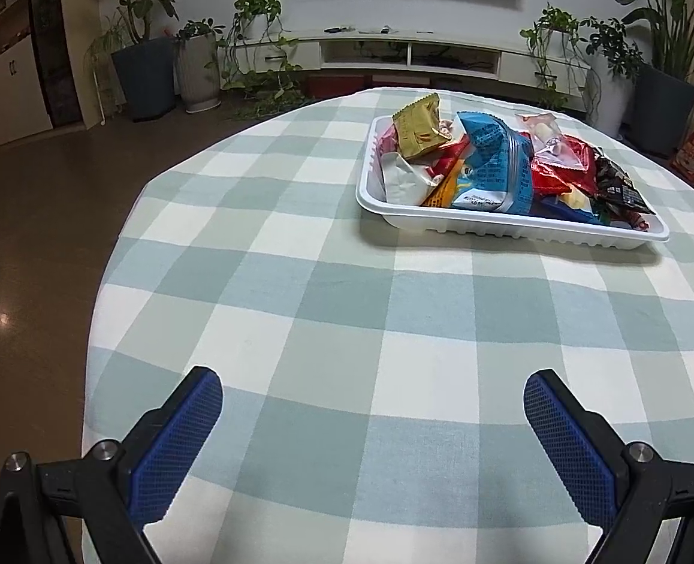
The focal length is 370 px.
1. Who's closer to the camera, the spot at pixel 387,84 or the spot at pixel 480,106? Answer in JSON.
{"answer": "spot at pixel 480,106"}
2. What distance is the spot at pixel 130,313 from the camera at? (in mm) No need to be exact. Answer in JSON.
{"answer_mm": 243}
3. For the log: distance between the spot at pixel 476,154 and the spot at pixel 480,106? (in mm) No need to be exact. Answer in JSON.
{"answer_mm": 343}
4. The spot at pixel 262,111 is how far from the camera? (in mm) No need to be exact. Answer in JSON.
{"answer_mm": 2045}
